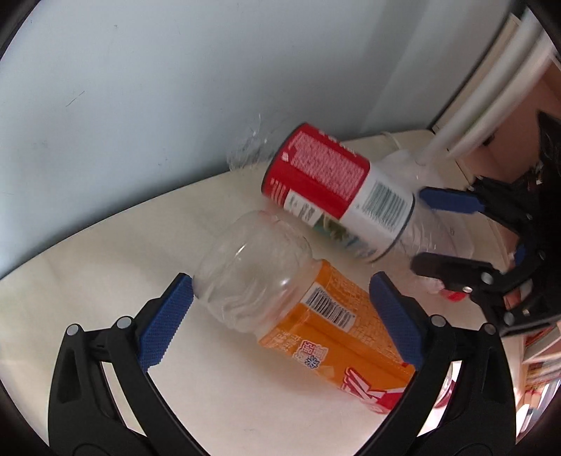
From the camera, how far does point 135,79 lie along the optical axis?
0.09 m

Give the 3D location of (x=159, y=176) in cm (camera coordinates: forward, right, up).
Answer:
(17.4, -11.2, 4.0)

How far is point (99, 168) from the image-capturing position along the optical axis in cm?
12.6

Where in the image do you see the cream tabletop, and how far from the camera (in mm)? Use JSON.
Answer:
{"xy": [105, 253], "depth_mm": 136}

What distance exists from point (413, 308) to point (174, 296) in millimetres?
106

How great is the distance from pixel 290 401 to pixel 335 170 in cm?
17.2

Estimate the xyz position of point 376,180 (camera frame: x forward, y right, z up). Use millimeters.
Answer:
(122, 58, 24)

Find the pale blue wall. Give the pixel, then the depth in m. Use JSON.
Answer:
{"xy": [140, 88], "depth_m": 0.096}

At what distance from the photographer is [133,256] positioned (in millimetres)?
142

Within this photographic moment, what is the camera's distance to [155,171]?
16.6 centimetres

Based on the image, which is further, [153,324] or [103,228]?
[103,228]

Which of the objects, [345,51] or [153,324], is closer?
[153,324]

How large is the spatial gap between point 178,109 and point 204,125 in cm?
2.9

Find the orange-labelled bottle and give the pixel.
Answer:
[316, 316]

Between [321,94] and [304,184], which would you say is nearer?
[304,184]

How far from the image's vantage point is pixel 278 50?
0.12 m

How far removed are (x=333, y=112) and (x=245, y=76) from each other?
4.28 inches

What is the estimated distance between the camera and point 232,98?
0.468 ft

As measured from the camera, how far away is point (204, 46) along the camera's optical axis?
94 millimetres

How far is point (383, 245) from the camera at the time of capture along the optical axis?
12.6cm
